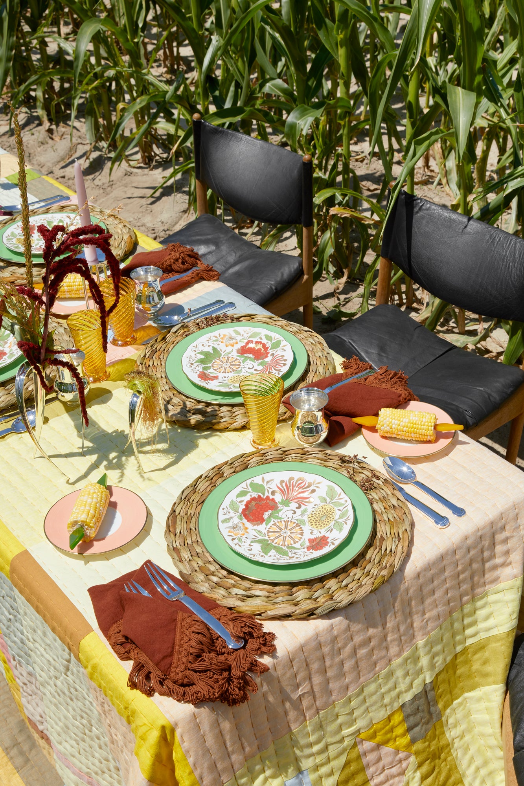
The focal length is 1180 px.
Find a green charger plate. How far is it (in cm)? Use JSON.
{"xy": [300, 568], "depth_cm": 173.7}
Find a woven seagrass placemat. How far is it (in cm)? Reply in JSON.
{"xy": [306, 591], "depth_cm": 171.5}
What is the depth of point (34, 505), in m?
1.91
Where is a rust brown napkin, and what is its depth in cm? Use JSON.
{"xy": [179, 642], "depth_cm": 164.2}
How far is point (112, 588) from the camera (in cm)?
172.0
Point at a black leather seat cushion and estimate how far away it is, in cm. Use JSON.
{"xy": [239, 259], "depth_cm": 316.4}
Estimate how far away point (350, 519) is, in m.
1.79
